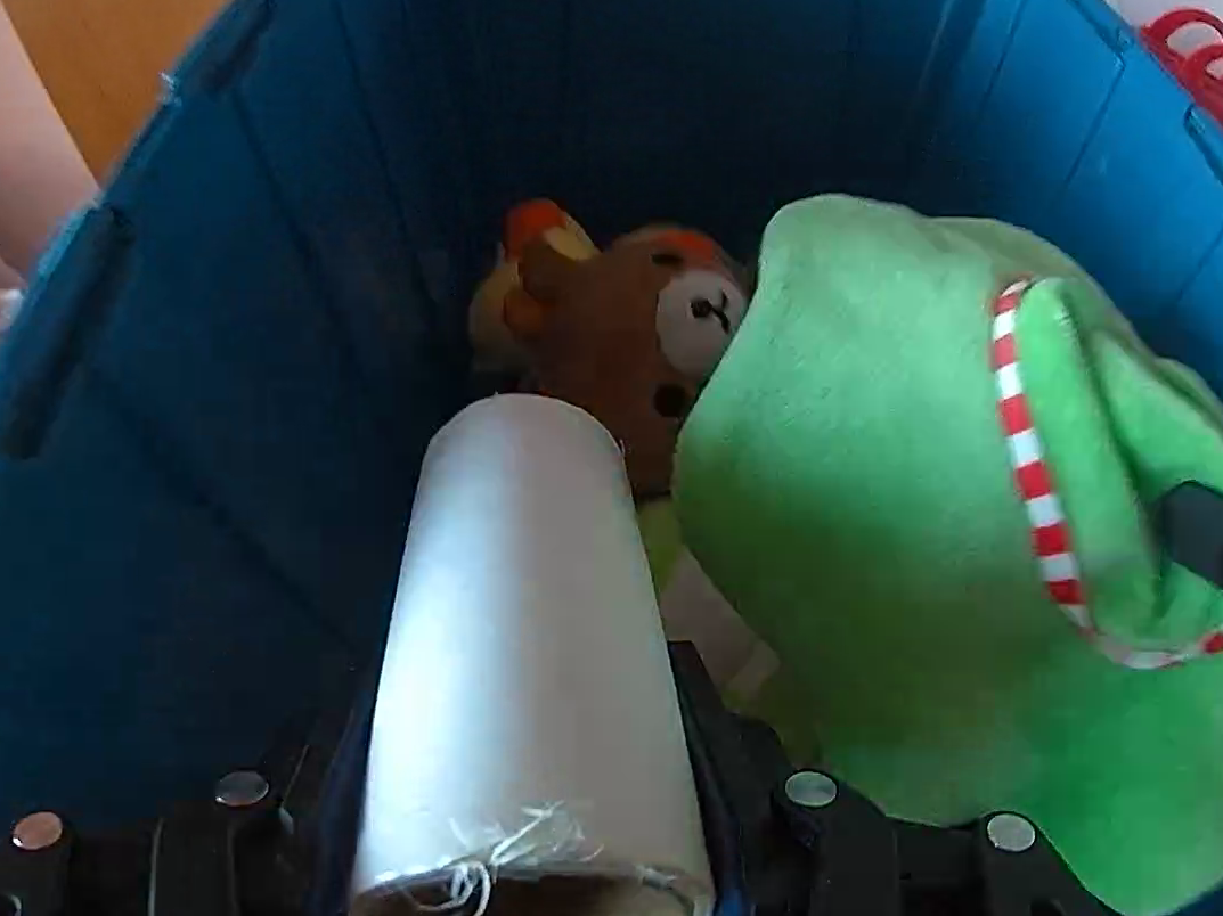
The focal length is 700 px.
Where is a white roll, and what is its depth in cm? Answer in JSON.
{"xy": [522, 619], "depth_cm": 9.8}
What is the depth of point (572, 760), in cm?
8.2
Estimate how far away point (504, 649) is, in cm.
9.5
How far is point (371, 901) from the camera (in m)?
0.074
